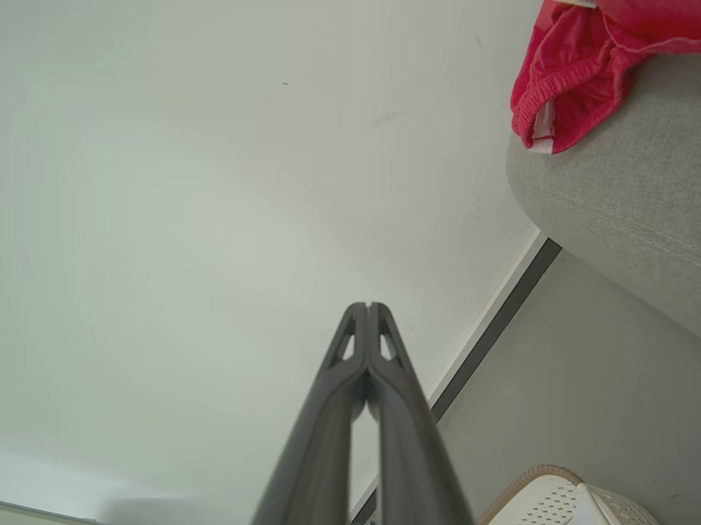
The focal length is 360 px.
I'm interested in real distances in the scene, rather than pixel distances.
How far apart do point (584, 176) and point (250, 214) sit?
0.53 meters

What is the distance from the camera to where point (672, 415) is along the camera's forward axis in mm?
409

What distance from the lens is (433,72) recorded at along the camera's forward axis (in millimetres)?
573

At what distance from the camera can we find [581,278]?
640mm

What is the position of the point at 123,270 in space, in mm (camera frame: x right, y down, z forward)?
(-423, 15, 684)

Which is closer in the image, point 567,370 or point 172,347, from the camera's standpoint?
point 567,370

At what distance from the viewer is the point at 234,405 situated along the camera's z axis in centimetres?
81.5

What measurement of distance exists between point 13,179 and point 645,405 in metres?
1.04

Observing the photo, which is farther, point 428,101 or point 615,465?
point 428,101

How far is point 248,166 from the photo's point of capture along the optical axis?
24.49 inches

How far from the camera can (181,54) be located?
55.9 centimetres

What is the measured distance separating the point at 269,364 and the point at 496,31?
73.8 cm

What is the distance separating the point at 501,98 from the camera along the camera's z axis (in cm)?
58.5

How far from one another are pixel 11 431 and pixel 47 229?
562mm

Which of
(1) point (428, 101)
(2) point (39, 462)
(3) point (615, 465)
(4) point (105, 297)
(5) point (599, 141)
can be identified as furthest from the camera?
(2) point (39, 462)

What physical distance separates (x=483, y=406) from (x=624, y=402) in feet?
1.06

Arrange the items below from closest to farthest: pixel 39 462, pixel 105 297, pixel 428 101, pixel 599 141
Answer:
pixel 599 141 → pixel 428 101 → pixel 105 297 → pixel 39 462

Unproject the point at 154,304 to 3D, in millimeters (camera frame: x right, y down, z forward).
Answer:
(-385, 83, 713)

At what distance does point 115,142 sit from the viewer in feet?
1.98

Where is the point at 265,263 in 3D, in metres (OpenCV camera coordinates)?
(-0.161, 0.003, 0.687)

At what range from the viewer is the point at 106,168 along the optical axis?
616 millimetres

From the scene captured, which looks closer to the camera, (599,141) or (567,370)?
(599,141)

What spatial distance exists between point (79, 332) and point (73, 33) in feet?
1.74
